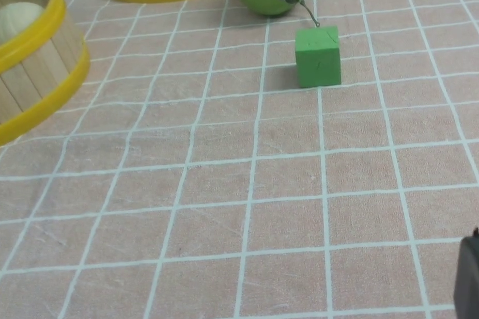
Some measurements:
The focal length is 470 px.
The true width of the green cube is 0.035 m.
